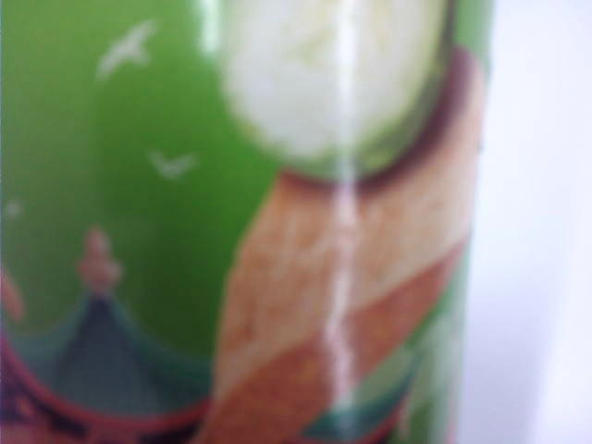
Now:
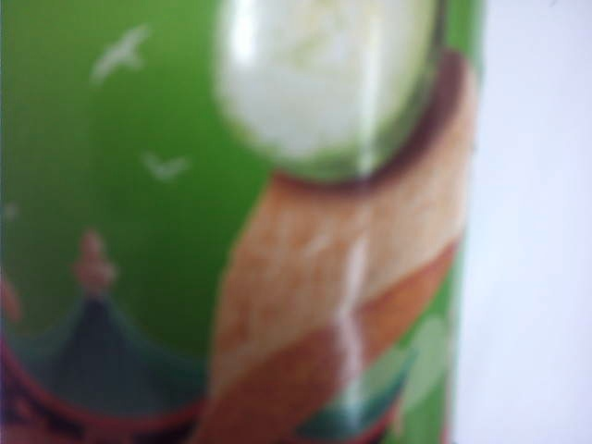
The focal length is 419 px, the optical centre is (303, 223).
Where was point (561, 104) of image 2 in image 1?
out of view
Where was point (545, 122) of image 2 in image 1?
out of view
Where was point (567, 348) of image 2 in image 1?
out of view
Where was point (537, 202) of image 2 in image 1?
out of view
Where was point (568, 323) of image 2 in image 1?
out of view
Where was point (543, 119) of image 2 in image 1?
out of view
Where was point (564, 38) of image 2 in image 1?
out of view
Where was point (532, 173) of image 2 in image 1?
out of view
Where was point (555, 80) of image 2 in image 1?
out of view
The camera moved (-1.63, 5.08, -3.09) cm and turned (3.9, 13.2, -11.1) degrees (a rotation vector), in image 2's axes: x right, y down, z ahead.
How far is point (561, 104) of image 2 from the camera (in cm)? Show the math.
Same point in image 1: out of view, so can't triangulate
Depth by eye ~ 14.4 cm
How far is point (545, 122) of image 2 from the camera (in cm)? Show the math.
Same point in image 1: out of view, so can't triangulate
Depth by eye ~ 14.3 cm
